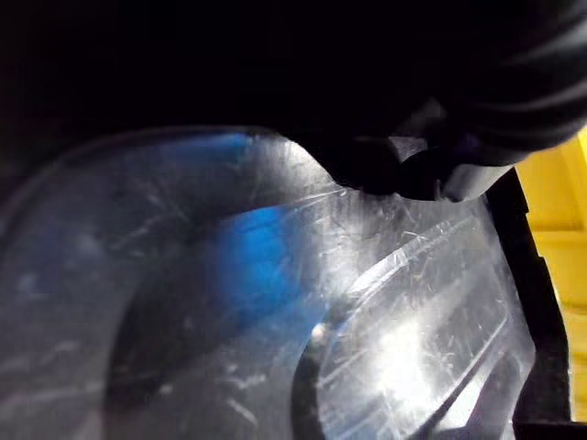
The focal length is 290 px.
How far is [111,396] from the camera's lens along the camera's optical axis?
5.7 centimetres

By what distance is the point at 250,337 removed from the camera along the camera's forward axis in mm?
76

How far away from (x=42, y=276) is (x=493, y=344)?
180 mm

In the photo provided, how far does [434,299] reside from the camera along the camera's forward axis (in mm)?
117

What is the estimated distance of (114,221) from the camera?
63mm

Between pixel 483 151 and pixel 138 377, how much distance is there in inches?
3.66

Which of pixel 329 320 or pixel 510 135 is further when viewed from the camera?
pixel 329 320

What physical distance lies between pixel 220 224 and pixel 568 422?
16.6 centimetres

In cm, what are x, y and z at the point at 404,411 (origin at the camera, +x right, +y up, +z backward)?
(3.6, -5.9, -9.7)

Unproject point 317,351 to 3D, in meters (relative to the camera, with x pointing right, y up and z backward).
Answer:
(0.006, -0.034, -0.085)

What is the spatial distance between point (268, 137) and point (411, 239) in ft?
0.217

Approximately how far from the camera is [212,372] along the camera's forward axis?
0.069 metres

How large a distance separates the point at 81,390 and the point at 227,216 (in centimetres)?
4.7

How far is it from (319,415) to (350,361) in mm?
18

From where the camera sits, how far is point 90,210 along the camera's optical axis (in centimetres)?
6.0

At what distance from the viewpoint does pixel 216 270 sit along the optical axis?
7.3cm

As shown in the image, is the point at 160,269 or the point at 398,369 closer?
the point at 160,269

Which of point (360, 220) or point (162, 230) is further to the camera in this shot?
point (360, 220)

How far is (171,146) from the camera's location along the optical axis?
2.75 inches

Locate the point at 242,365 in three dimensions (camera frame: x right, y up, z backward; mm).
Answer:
(-14, -33, -73)

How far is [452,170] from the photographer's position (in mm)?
82
